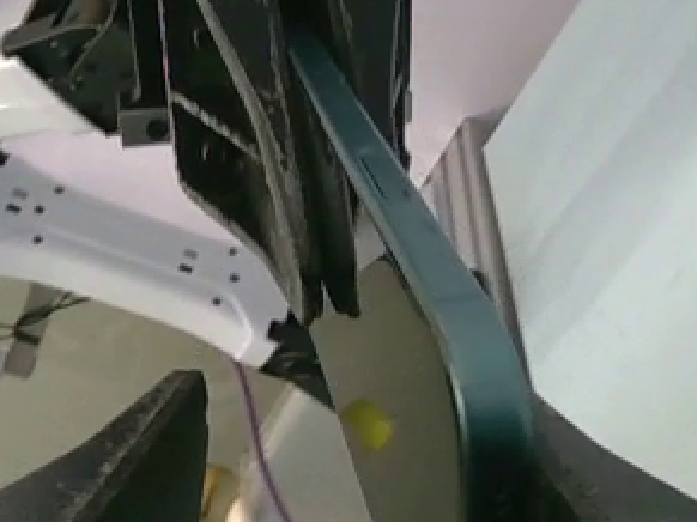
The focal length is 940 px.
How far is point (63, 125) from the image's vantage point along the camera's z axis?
0.400 m

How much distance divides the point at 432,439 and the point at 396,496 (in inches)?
1.11

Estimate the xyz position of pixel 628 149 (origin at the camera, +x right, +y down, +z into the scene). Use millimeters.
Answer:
(171, -68, 571)

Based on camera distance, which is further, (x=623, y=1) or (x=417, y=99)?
(x=417, y=99)

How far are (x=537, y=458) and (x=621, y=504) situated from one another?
0.047 ft

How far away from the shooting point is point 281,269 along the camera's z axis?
0.196m

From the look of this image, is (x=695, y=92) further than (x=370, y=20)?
Yes

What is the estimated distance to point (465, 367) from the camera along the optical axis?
98 mm

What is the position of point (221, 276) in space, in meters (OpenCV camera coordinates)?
(-0.077, 0.010, 0.573)

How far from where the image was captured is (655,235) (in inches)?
19.90

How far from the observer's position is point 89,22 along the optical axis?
34.5cm

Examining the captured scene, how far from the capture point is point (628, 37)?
24.83 inches

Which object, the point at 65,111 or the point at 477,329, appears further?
the point at 65,111

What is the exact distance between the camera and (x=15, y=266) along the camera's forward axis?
1.786 feet

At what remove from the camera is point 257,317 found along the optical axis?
0.567 metres

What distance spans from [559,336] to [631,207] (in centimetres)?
8.8

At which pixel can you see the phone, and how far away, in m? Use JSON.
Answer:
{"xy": [461, 489], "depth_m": 0.101}

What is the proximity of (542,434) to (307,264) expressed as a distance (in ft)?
0.273
